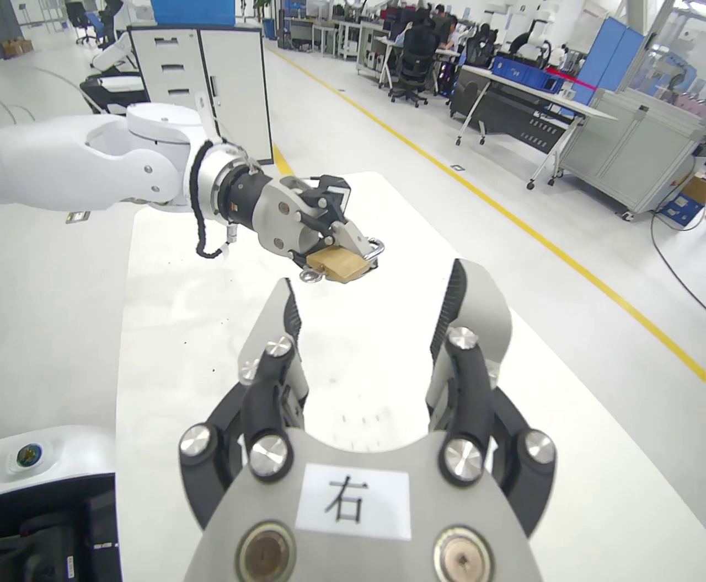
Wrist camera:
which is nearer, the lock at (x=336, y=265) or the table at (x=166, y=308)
The lock.
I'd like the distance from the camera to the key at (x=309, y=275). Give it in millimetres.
Roughly 236 millimetres.
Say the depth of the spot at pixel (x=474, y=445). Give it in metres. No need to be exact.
Roughly 0.06 metres.
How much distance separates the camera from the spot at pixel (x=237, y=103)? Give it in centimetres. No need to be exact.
Roughly 190 centimetres.
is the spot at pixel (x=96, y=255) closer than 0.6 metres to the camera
No.
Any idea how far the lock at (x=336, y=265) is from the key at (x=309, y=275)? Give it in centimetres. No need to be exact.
Roughly 3 centimetres.
